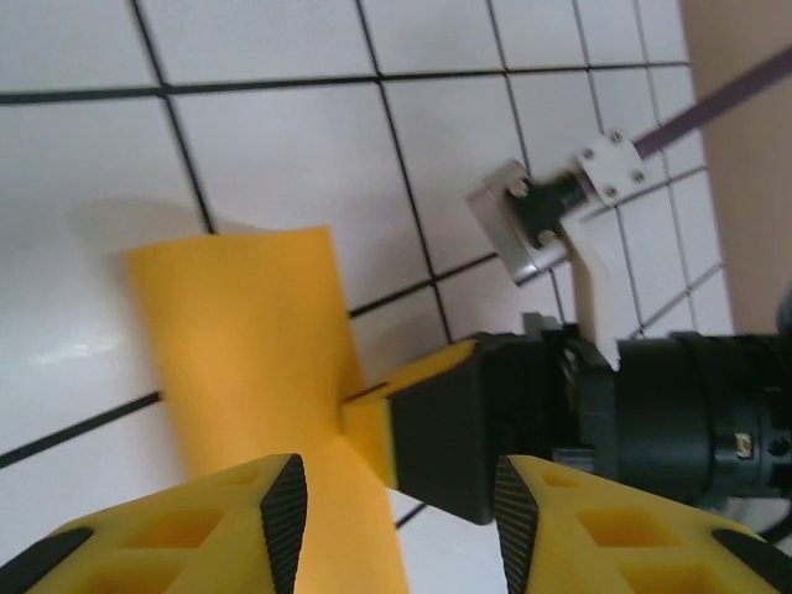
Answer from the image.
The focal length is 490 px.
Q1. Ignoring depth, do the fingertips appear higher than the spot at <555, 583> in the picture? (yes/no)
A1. Yes.

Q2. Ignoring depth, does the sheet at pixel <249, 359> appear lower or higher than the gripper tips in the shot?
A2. Higher.

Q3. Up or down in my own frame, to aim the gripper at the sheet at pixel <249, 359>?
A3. Down.

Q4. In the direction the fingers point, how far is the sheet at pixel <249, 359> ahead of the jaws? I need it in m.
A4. Approx. 0.083 m.

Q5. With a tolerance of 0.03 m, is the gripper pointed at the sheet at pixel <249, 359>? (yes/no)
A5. No.

